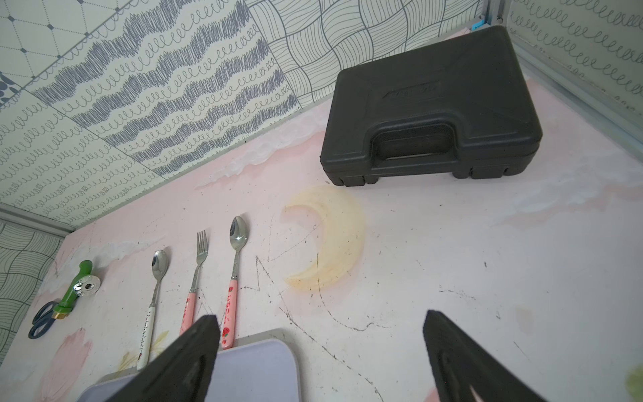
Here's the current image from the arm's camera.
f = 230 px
- In this image, is the spoon near x=239, y=228 less than 60 centimetres from the tips of the fingers? Answer yes or no.
- Yes.
- Give the horizontal offset in the image from the fingertips to the fork. Use centimeters.
- Left by 21.7 centimetres.
- What is the forward (approach-axis) distance from the jaw tips to the fork? Use centimeters.
- 27.4 centimetres.
